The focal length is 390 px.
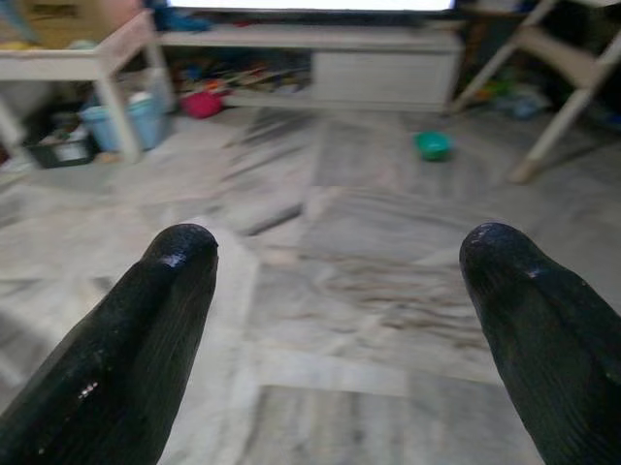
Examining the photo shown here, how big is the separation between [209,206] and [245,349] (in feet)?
1.659

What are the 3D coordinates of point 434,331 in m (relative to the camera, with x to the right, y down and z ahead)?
(0.288, 0.241, 0.917)

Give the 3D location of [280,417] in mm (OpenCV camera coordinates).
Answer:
(-60, 385, 802)

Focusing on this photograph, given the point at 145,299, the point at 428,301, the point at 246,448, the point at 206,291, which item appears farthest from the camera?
the point at 428,301

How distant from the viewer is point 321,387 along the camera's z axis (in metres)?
0.840

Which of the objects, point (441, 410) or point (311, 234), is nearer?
point (441, 410)

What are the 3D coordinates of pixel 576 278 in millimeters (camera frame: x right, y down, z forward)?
(51, 10, 75)

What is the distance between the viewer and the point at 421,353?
886mm

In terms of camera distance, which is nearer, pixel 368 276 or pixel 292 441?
pixel 292 441

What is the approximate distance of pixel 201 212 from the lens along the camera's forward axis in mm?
1210

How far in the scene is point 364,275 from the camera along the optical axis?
1027 mm

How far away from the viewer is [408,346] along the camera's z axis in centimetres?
89.5

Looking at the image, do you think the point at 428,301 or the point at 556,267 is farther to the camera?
the point at 428,301

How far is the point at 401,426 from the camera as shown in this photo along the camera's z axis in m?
0.797

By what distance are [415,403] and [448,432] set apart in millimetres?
81

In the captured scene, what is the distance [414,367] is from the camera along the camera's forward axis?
0.866 metres

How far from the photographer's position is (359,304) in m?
0.967

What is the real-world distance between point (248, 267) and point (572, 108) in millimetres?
1047

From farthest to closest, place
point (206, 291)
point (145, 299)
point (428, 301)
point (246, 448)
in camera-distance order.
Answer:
point (428, 301) > point (246, 448) > point (206, 291) > point (145, 299)

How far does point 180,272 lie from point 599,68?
1435 mm

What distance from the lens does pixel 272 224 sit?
116.7cm

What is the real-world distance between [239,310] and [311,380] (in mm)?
245

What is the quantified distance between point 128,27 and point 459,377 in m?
1.435
